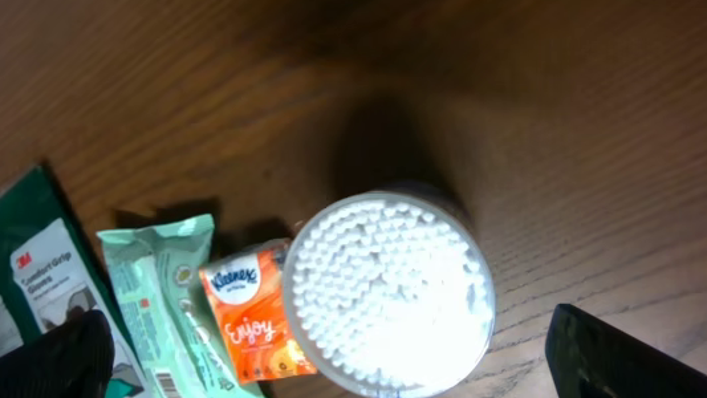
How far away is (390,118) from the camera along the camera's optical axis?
234 millimetres

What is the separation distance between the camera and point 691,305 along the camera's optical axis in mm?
214

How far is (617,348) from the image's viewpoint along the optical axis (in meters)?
0.074

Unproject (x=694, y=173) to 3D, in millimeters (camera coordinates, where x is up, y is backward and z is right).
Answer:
(12, -206, 155)

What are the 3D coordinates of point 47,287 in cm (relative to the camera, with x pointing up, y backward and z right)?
(-6.3, -29.0, -21.8)

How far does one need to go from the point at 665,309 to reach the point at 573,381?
0.550 ft

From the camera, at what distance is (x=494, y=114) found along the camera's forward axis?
0.222 m

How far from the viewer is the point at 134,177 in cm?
27.7

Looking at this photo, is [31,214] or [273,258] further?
[31,214]

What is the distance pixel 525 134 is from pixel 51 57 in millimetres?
309

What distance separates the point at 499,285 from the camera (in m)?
0.233

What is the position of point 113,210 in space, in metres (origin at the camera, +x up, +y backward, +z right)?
(-0.008, -0.284, -0.165)

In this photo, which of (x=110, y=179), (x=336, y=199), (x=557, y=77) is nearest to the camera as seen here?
(x=557, y=77)

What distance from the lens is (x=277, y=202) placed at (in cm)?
25.5

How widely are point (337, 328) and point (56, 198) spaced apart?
0.246m

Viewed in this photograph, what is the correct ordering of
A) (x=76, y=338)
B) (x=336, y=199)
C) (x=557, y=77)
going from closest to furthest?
(x=76, y=338)
(x=557, y=77)
(x=336, y=199)

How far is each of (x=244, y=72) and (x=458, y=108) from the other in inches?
4.88

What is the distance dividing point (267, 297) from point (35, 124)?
22.0 cm

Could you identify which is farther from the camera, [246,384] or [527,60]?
[246,384]

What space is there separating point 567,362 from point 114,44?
299 mm

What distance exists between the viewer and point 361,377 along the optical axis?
15.4 cm

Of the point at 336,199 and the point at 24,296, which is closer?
the point at 336,199

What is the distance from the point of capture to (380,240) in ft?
0.476
